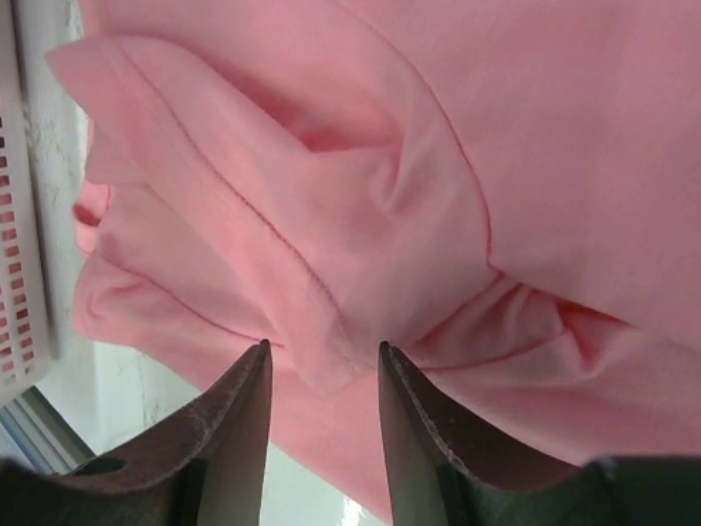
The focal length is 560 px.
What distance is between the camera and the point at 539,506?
0.043 m

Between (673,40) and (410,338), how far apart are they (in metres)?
0.085

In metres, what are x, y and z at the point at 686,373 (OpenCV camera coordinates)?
(0.066, 0.022, 0.110)

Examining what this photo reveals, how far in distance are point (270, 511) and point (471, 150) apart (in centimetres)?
17.9

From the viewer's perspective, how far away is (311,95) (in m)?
0.157

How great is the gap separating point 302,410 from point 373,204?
81mm

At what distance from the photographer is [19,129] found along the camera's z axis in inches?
11.67

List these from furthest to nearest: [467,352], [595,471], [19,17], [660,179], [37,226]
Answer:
1. [37,226]
2. [19,17]
3. [467,352]
4. [660,179]
5. [595,471]

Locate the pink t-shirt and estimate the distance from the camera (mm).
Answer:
[561, 125], 115 mm

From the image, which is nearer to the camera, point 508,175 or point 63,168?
point 508,175

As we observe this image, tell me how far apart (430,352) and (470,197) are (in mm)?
43

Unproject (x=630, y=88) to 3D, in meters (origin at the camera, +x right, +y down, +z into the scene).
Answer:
(0.053, -0.033, 0.107)

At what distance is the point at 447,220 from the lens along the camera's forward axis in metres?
0.129

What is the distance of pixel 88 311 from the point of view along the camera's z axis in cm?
25.5

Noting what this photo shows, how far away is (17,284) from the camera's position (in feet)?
1.055

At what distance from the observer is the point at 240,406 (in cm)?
9.9

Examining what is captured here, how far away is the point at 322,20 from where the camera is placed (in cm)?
14.8

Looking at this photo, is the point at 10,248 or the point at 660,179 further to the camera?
the point at 10,248
